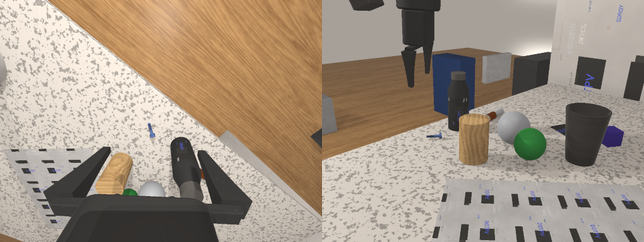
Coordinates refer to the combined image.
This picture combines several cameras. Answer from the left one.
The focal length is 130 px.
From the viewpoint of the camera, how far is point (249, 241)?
1.318 feet

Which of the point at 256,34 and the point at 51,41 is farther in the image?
the point at 256,34

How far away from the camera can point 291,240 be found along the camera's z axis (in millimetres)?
394

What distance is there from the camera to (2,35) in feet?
0.682

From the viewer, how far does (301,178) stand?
44.30 inches

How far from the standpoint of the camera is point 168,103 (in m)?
0.243

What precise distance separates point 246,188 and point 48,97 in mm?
492

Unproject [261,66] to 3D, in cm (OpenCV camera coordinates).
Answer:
(63.7, -34.5, 80.2)

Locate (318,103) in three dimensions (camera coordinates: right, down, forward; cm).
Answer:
(110.2, -12.1, 87.9)

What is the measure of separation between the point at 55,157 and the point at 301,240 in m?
0.754

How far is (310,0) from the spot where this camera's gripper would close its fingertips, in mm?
1188

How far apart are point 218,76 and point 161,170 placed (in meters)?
0.765

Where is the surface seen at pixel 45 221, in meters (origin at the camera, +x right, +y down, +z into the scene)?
(-0.357, 0.308, 0.388)

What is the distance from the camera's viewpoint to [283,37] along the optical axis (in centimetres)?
74.2

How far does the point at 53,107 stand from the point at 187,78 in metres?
0.750

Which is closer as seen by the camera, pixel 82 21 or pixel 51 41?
pixel 51 41

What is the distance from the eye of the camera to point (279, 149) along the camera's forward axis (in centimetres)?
102.2

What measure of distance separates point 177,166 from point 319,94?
1.269 meters

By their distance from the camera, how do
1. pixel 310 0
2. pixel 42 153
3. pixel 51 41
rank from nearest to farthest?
pixel 51 41 < pixel 42 153 < pixel 310 0

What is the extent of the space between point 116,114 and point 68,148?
0.484 feet

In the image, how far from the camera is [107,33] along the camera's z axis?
75.5 centimetres

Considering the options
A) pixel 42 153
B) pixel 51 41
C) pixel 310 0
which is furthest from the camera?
pixel 310 0

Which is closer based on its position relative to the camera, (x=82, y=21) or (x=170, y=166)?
(x=170, y=166)

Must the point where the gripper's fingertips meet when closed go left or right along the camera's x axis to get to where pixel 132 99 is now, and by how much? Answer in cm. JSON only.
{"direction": "left", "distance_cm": 4.6}

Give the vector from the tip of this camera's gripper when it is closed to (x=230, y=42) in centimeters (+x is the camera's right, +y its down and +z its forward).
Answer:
(42.8, -50.6, 61.2)

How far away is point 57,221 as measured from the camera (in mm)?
386

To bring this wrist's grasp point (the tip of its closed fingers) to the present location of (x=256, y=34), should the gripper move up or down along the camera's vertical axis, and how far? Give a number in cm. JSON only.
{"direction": "up", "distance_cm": 54.5}
